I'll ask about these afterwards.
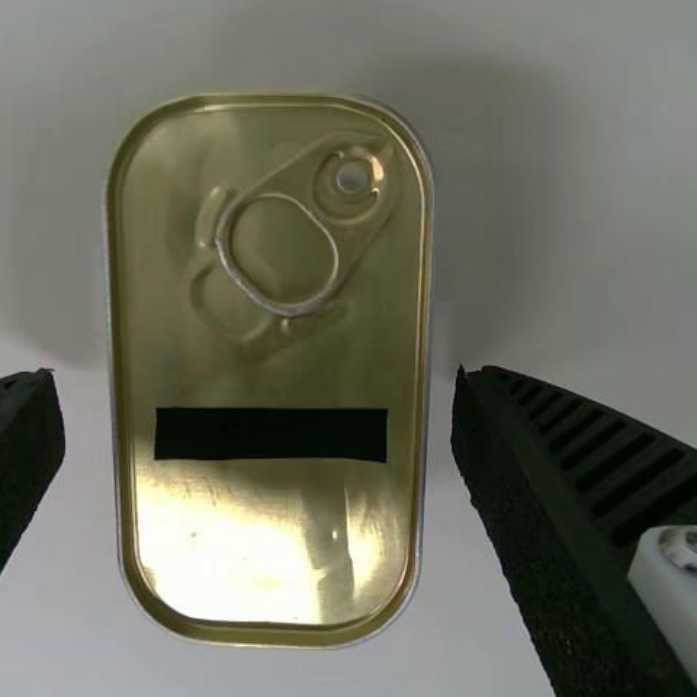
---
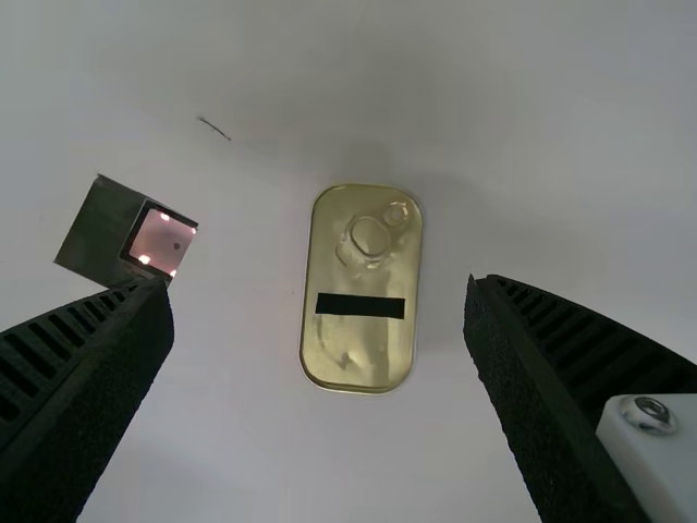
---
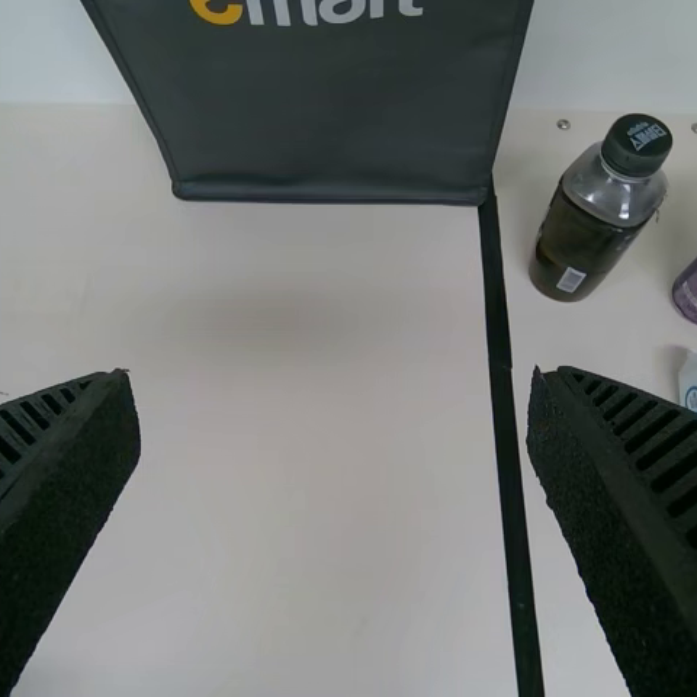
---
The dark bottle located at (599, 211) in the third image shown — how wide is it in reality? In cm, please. Around 6.9 centimeters
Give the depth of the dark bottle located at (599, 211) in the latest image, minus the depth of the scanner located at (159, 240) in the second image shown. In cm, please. 13.6 centimeters
